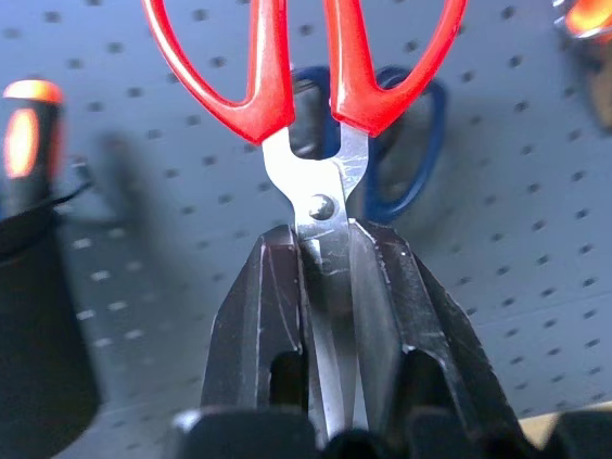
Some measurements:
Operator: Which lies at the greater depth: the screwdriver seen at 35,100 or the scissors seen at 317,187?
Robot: the screwdriver
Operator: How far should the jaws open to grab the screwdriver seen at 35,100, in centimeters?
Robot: about 2.5 cm
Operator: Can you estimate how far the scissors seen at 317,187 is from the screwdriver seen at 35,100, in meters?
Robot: about 0.151 m
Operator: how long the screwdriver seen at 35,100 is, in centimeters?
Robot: about 5.6 cm
